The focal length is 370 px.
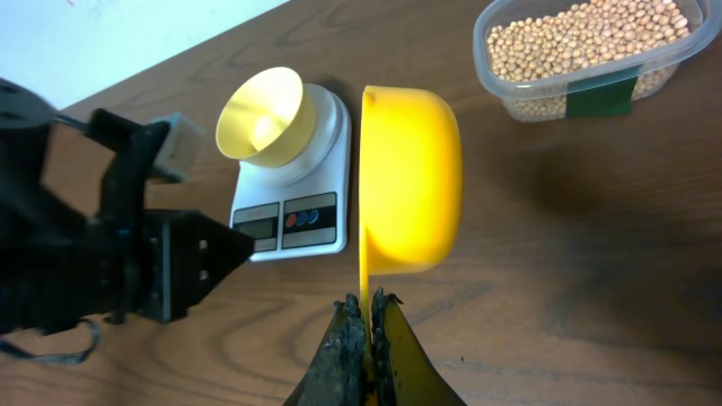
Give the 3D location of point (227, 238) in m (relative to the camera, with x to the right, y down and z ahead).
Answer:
(-0.099, 0.029, 0.279)

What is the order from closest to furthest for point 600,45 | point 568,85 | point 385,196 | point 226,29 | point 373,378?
point 373,378 < point 385,196 < point 568,85 < point 600,45 < point 226,29

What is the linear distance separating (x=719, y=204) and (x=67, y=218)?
410 mm

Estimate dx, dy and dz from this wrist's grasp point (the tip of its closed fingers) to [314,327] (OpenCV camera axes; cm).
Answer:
(-4.1, 8.7, 25.7)

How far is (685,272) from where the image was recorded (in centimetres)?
24.6

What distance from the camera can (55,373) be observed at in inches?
19.32

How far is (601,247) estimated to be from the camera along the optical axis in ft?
0.90

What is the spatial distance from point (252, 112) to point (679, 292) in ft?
1.41

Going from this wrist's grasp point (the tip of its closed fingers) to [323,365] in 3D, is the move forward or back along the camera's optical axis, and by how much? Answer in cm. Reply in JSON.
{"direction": "back", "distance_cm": 2.6}

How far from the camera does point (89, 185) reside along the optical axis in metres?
0.68

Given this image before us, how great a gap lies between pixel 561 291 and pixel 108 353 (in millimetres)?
522

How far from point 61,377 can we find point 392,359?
61.1 cm

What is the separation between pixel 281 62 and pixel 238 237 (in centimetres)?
37.3

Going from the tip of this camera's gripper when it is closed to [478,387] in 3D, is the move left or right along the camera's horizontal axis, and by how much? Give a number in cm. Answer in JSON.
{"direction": "right", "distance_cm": 9.1}

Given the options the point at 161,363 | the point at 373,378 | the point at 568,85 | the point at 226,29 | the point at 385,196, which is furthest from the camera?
the point at 226,29

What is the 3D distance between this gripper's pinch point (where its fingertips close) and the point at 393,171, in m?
0.04

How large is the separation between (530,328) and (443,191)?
8.87 inches

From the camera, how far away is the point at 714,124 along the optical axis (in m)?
0.28

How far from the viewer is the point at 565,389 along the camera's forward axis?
24.8 centimetres

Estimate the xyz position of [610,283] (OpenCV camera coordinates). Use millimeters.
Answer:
(184, 60, 262)

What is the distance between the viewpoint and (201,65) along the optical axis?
68.8 cm

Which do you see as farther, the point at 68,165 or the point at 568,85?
the point at 68,165

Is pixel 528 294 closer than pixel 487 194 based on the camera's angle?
Yes

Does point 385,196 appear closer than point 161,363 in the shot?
Yes

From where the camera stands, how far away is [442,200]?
0.327ft

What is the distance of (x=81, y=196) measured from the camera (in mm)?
678

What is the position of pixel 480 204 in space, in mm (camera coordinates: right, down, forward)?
(111, 4, 332)
